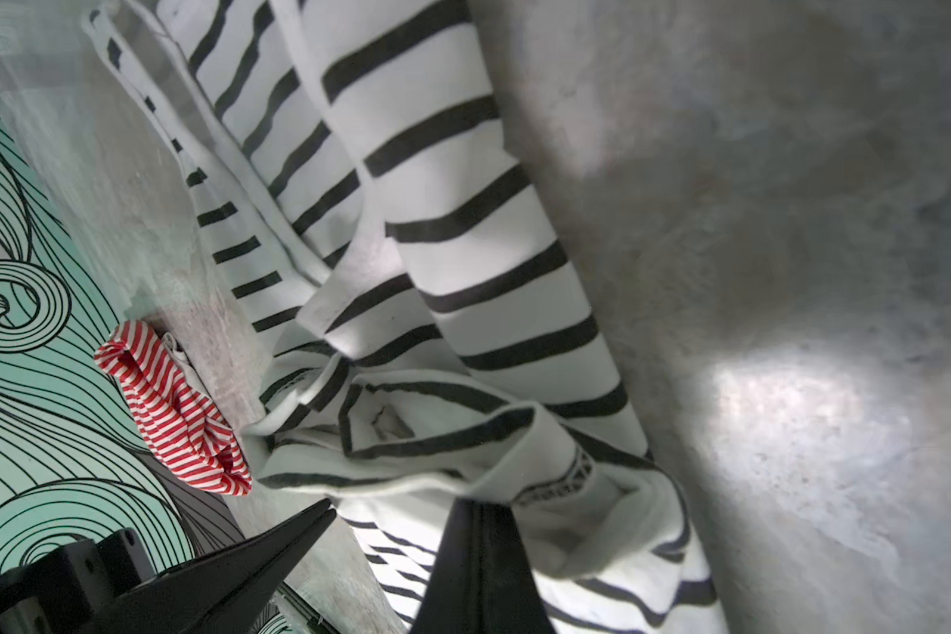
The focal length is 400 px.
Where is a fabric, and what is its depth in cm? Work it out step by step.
Pixel: (182, 426)
Endpoints: (118, 326), (225, 493)
Apparent span = sqrt((225 - 118)**2 + (493 - 326)**2) = 198 px
Physical span ~ 17.9 cm
Depth = focal length * physical span / apparent span = 400 * 17.9 / 198 = 36.2 cm
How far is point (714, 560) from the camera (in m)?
0.109
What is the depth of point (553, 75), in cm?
8.3
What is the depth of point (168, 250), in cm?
29.3
